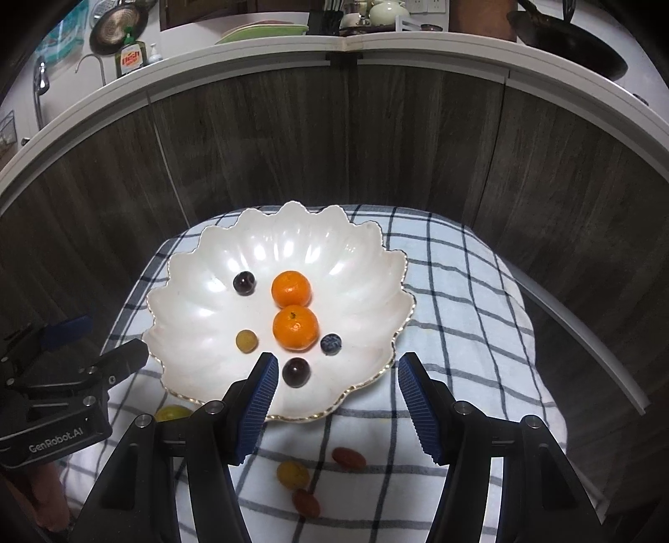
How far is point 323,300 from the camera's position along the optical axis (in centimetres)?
30.6

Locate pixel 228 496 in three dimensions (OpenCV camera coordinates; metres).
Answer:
(-0.025, 0.048, 0.041)

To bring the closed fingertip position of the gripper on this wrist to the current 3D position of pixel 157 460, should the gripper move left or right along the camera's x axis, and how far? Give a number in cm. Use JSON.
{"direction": "left", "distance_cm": 5.1}

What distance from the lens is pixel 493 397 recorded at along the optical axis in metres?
0.208

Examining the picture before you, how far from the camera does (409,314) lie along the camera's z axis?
21.1 centimetres

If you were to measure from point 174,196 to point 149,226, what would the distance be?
0.081 metres

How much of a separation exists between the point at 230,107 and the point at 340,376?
0.506m

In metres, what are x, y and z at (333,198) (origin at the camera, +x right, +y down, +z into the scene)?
(-0.010, -0.256, 0.702)

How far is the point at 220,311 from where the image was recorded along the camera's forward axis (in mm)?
295

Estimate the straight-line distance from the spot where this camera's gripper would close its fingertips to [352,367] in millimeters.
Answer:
108

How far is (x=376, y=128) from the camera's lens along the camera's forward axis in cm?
50.1

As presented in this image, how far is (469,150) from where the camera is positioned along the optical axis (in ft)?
1.188

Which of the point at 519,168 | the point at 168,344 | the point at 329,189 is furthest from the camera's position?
the point at 329,189

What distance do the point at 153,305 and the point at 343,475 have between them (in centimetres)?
25.6

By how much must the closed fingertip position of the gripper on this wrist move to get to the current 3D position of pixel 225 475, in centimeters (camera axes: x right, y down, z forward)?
(-2.9, 1.1, -8.1)

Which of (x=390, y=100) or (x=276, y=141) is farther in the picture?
(x=276, y=141)

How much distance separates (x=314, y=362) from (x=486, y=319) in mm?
208

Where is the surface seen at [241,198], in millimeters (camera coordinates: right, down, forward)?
(-217, -204, 529)

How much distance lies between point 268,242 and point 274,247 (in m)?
0.011

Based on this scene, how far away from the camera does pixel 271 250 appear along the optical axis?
34.1 centimetres

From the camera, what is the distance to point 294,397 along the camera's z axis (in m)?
0.218

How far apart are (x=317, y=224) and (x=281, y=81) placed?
0.366m

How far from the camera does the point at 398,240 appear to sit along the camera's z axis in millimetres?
379

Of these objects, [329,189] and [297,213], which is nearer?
[297,213]

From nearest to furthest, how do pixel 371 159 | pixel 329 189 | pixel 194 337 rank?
1. pixel 194 337
2. pixel 371 159
3. pixel 329 189

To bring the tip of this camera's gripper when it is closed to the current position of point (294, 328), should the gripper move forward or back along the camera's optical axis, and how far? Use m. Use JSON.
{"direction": "forward", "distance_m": 0.111}

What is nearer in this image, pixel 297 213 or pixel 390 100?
pixel 297 213
